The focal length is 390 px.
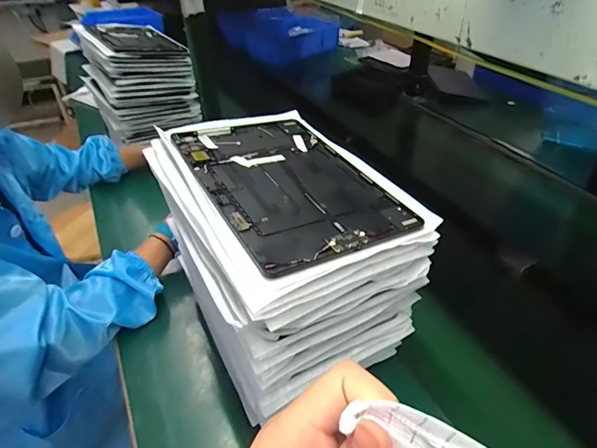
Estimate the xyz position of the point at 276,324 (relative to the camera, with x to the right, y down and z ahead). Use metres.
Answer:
(-0.016, 0.078, 0.307)

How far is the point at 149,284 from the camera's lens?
609mm

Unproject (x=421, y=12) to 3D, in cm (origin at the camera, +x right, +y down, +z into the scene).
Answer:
(10.2, -17.6, 32.0)

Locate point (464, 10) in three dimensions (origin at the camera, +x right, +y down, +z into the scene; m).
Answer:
(0.122, -0.157, 0.282)

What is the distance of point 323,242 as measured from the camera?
1.091ft

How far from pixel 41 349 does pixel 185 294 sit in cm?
20.8

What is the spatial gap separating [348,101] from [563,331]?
1.038m

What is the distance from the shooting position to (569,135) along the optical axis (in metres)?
1.013

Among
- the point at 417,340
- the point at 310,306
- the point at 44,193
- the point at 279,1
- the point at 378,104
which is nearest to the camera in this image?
the point at 310,306

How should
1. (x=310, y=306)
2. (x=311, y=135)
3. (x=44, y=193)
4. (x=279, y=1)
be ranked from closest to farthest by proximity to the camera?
(x=310, y=306)
(x=311, y=135)
(x=44, y=193)
(x=279, y=1)

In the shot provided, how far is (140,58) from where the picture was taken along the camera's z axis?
0.926 m

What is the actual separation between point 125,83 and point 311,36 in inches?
41.73

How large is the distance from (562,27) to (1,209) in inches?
27.83

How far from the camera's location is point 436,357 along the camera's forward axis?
586 mm

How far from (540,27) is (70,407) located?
2.732 feet

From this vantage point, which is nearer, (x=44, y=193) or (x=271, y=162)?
(x=271, y=162)

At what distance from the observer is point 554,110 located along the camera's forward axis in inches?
39.31

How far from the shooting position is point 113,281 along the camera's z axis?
1.900 feet

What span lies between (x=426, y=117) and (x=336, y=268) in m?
1.200

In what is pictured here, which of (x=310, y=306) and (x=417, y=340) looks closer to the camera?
(x=310, y=306)

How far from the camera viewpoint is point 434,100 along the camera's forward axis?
1.329 meters

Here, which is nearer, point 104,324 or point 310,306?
point 310,306

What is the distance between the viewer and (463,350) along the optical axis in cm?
58.0
